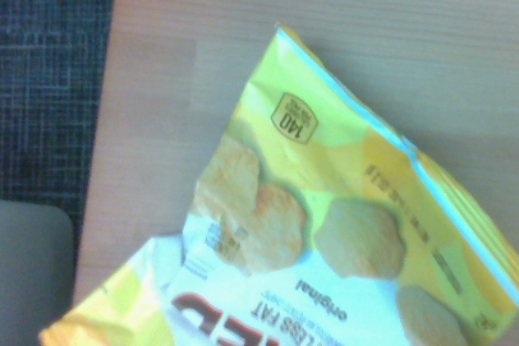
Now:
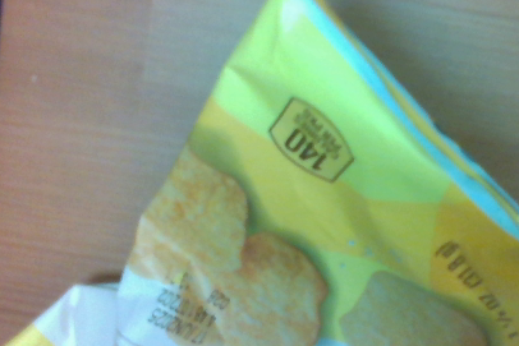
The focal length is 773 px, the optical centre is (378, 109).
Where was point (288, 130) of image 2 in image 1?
[281, 115]
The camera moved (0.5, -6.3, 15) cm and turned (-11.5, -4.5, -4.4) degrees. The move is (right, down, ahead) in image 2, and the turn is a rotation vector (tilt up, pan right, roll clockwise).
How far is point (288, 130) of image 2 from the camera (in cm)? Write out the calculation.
In image 1: (281, 115)
Lens distortion: small
Without the rotation = (281, 115) rotated by (11.5, 4.5, 4.4) degrees = (347, -47)
Disparity in y = -47 - 130 = -177 px
Pixels from centre = -47 - 109 = -156 px
Depth = (focal length × move down - pixels from centre × move ahead) / disparity = (773 × (-6.3) - (-156) × 15) / (-177) = (-4869.9 - (-2340)) / (-177) = -2529.9 / (-177) = 14.3 cm
